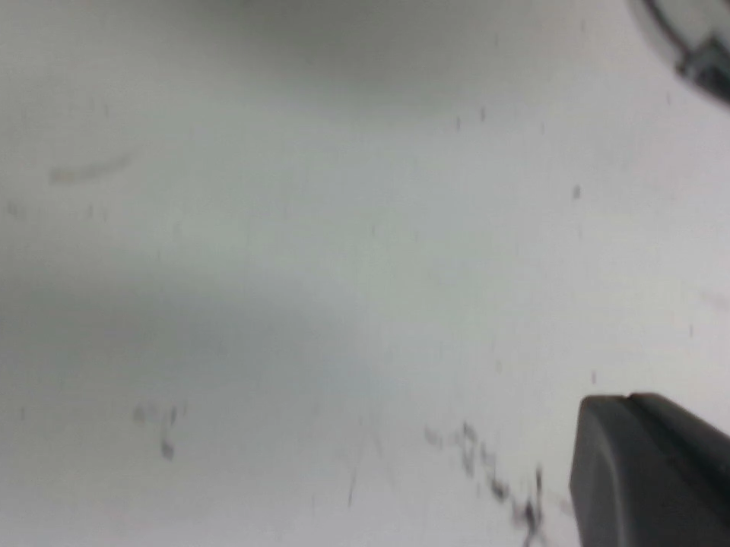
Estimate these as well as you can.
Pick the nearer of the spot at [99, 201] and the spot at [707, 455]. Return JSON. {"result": "spot at [707, 455]"}
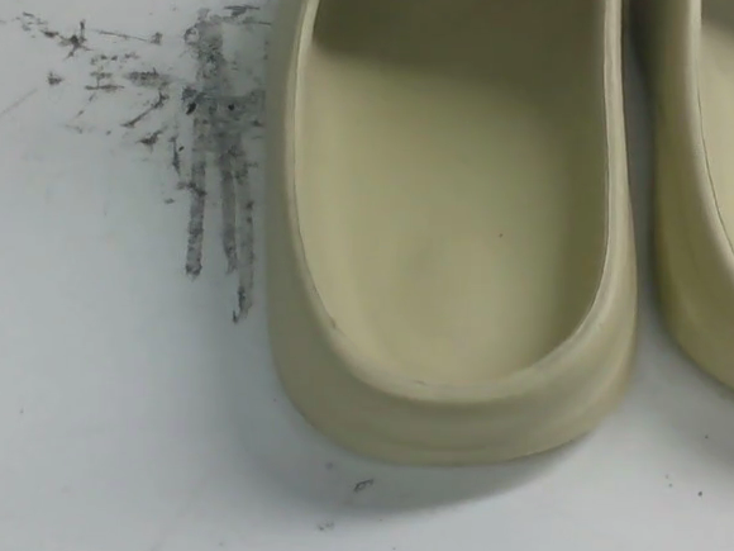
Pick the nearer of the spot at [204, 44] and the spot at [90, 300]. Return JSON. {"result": "spot at [90, 300]"}
